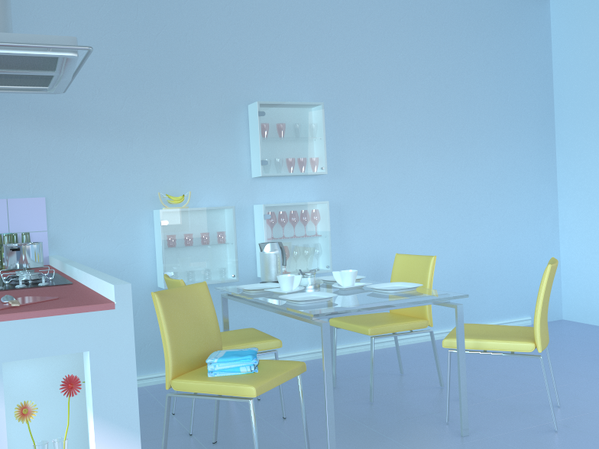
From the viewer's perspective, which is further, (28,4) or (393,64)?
(393,64)

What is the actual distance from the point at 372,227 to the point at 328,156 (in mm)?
577

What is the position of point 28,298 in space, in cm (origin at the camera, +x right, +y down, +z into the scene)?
(-84, 23, 208)

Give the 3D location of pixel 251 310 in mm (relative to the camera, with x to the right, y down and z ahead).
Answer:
(-298, 537, 4222)

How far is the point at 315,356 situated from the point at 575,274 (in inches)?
87.0

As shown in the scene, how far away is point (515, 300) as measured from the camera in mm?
5143

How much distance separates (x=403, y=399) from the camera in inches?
134

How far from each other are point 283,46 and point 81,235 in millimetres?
1720

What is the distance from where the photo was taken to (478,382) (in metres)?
3.66

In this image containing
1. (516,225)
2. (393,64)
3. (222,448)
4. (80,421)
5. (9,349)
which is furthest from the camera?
(516,225)

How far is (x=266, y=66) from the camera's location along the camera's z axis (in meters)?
4.26

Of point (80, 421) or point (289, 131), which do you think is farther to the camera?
point (289, 131)

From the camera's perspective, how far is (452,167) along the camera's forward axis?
16.0 feet

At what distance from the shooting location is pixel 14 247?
2.79m

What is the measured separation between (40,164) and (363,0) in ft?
7.74

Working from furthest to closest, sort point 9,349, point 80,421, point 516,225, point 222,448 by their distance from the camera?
point 516,225 > point 222,448 > point 80,421 > point 9,349

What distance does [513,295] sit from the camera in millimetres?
5139

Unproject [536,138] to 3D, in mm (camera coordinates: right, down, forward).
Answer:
(1818, -659, 5232)

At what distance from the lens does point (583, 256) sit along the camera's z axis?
16.8 ft

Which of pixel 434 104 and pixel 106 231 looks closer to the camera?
pixel 106 231

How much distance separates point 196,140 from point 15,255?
153 cm

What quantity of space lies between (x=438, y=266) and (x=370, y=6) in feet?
6.09

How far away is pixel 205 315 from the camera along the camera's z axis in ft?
9.17
